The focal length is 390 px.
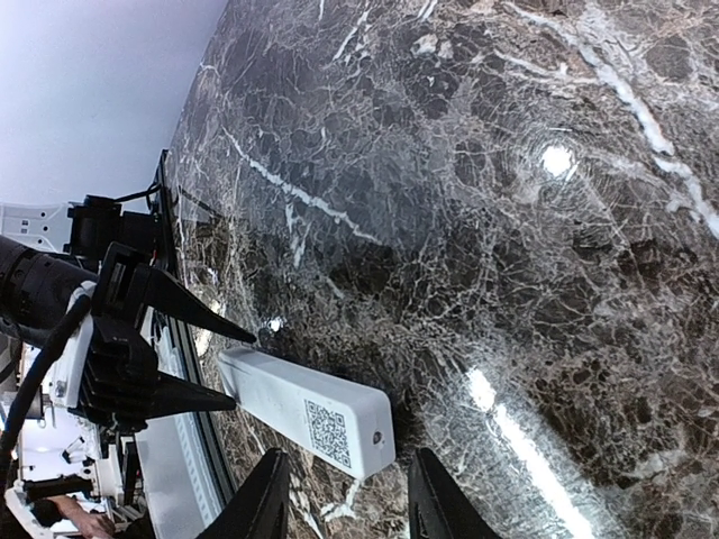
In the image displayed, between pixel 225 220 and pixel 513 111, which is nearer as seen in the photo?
pixel 513 111

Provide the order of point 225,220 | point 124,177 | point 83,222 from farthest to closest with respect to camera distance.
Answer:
point 124,177 > point 83,222 > point 225,220

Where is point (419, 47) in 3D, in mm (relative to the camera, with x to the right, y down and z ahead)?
(34, -107, 163)

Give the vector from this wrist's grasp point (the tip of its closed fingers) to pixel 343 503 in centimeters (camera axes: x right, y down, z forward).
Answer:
(-0.3, 6.9, 8.2)

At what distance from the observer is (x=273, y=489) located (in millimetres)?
80

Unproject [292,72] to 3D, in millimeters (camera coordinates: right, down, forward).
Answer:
(-42, -148, 260)

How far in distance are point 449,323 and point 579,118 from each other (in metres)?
0.09

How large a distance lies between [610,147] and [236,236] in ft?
0.89

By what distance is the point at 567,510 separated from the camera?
9.3 cm

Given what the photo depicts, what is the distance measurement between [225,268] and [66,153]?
51.2 centimetres

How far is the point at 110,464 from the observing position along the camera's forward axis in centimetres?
81.7

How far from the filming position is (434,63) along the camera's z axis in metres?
0.15

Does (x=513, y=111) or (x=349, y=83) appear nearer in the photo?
(x=513, y=111)

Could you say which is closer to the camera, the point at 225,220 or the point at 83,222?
the point at 225,220

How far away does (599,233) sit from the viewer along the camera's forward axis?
99 millimetres

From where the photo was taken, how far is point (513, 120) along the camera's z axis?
12.4 cm

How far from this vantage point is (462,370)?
0.438 ft

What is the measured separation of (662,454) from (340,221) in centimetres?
17.2

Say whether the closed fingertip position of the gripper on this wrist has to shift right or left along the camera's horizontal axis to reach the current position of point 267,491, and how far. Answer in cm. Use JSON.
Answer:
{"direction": "left", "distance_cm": 1.8}

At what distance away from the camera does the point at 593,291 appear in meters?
0.10

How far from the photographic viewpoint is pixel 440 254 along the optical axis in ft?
0.48

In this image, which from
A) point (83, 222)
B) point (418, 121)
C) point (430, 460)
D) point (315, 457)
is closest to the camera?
point (430, 460)

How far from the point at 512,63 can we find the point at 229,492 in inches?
14.19

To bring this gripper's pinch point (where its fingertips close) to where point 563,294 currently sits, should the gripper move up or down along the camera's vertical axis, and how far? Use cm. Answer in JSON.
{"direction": "up", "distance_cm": 4.4}

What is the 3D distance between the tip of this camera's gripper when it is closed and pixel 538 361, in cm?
6.7

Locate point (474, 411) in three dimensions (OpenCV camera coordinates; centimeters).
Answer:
(4.5, 5.1, 12.7)

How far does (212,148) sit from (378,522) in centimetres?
37.8
